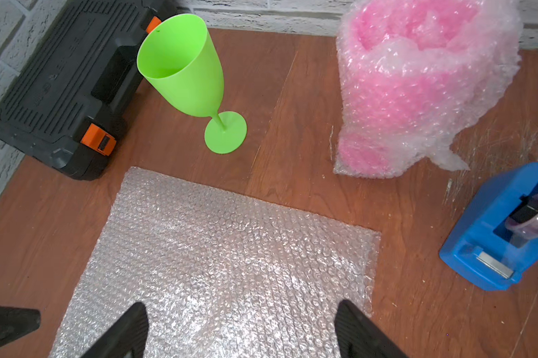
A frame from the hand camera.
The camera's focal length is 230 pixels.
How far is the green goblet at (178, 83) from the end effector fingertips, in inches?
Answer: about 8.7 in
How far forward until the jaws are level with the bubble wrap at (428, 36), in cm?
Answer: about 13.6 cm
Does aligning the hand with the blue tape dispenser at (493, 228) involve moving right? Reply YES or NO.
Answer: YES
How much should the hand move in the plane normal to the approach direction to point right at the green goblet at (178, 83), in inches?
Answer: 2.7 in left, 2.6 in up
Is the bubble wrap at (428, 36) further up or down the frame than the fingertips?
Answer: up
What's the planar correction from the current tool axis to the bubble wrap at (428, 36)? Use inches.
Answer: 5.3 in right, 4.0 in up
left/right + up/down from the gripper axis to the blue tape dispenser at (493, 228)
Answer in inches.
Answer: 9.5 in right, 2.0 in down
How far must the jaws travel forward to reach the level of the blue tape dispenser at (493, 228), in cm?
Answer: about 12.2 cm
